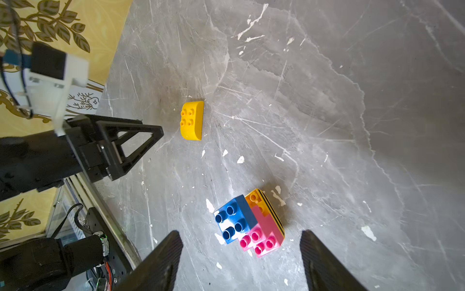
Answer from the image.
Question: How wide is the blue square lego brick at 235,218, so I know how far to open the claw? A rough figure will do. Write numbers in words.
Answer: Four centimetres

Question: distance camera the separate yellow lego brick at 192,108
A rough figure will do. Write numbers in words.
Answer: Twenty-seven centimetres

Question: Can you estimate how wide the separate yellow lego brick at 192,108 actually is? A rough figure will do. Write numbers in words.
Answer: Four centimetres

